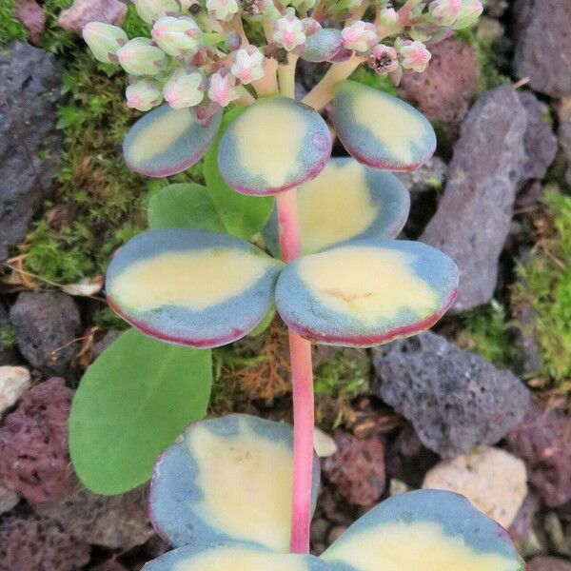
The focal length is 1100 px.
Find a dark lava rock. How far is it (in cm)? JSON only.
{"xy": [481, 193], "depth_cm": 18.8}
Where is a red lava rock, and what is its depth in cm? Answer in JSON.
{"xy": [103, 517], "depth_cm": 16.8}
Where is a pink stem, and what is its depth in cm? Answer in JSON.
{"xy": [299, 389], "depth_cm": 14.7}
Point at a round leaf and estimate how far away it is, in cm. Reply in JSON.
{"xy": [365, 291], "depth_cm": 13.3}
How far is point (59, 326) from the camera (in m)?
0.172
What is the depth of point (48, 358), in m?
0.170
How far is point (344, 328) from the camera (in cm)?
12.8
